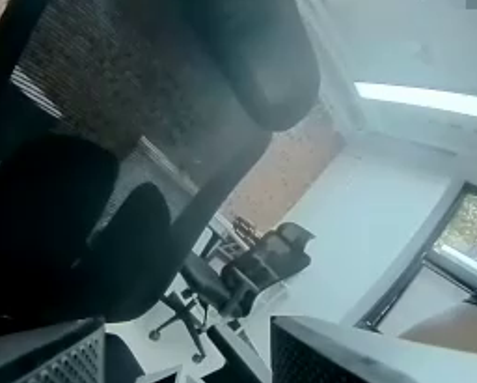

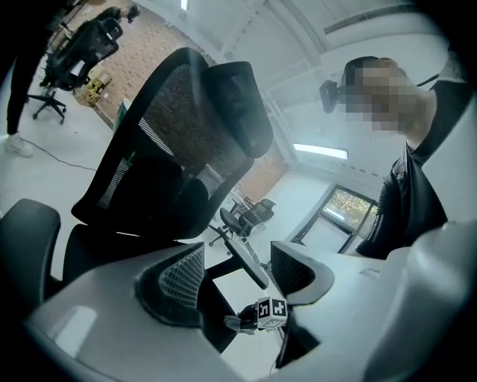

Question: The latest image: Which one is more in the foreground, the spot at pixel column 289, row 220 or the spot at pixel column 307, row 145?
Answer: The spot at pixel column 307, row 145

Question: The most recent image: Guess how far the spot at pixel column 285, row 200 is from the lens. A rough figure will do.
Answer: 2.8 m

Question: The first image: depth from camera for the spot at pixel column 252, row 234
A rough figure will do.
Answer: 3.1 m

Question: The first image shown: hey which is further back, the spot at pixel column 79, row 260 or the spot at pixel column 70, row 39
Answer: The spot at pixel column 79, row 260

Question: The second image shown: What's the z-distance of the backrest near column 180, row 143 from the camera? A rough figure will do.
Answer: 0.3 m

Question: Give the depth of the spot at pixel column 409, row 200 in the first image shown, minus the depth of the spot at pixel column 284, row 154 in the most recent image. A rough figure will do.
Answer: -0.5 m

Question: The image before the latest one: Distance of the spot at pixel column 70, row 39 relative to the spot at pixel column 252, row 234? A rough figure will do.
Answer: 3.0 m

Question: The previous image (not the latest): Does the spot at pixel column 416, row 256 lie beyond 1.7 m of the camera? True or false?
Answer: True

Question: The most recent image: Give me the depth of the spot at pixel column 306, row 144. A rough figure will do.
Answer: 2.2 m

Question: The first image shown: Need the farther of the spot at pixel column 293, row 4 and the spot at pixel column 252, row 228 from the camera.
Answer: The spot at pixel column 252, row 228

